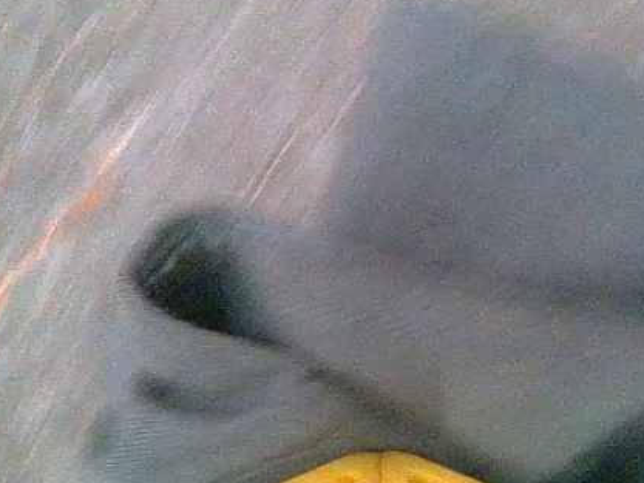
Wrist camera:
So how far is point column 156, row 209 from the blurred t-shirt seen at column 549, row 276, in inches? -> 4.1 inches.
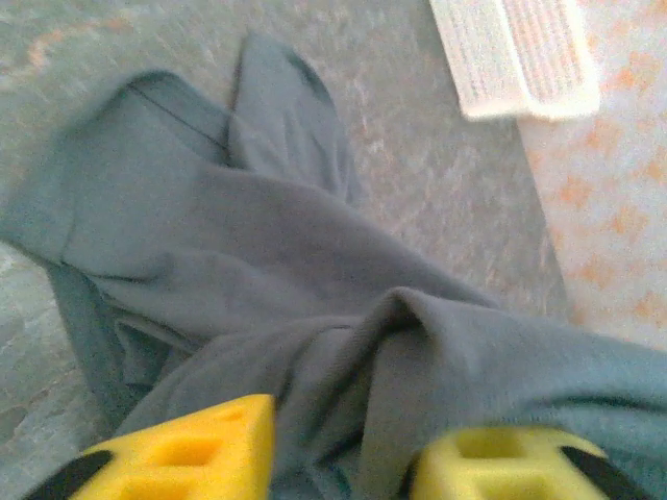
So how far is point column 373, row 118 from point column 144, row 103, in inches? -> 9.8 inches.
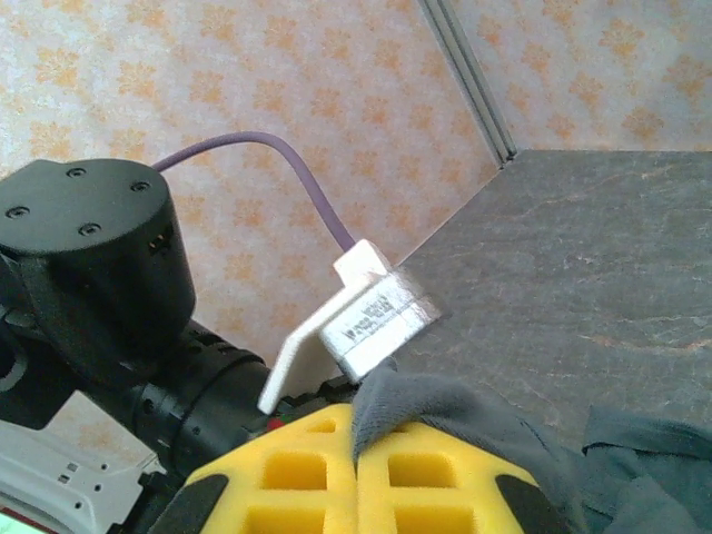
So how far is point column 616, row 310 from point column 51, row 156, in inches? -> 28.6 inches.
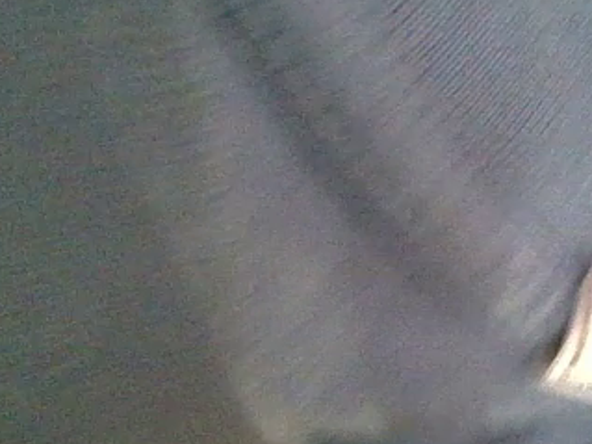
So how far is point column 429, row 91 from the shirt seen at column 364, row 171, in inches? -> 0.6 inches.
